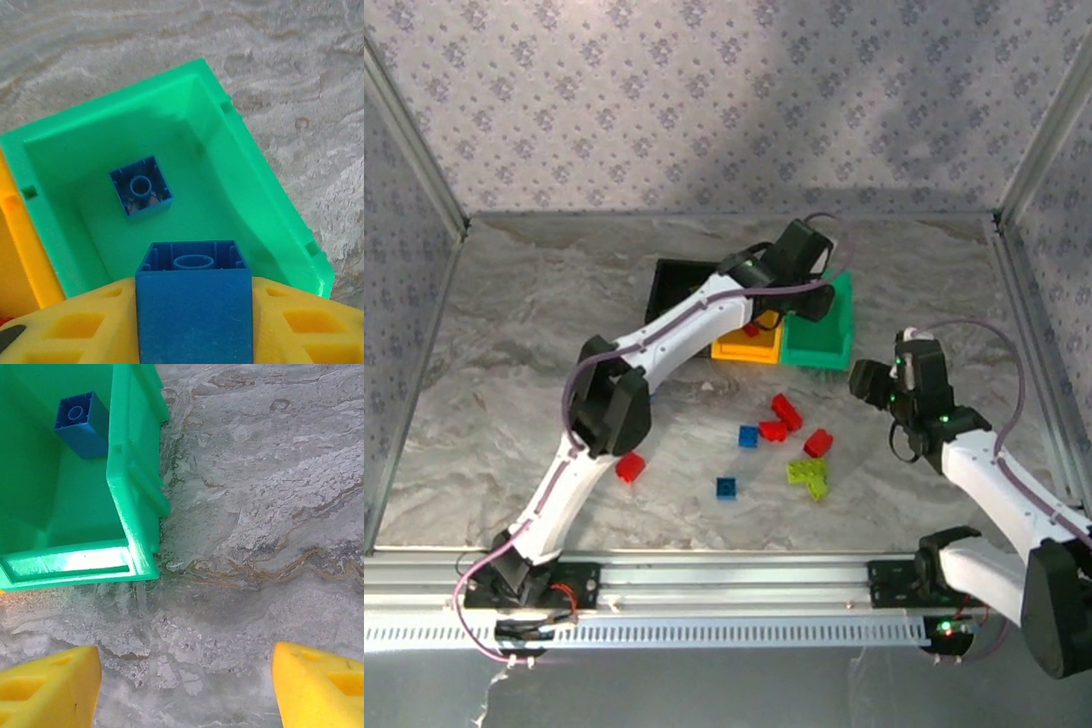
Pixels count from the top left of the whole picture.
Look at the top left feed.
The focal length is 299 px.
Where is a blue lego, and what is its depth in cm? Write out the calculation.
Location: (192, 292)
Endpoints: (136, 304), (251, 301)
Span in the image = √((251 - 136)² + (304 - 301)²) = 115 px
True span ≈ 3.0 cm
Depth = focal length × true span / span in the image = 299 × 3.0 / 115 = 7.8 cm
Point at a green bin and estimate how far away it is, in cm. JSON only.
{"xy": [276, 228], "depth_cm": 16.6}
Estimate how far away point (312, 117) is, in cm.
26.2
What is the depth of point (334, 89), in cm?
27.2
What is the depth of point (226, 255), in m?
0.104
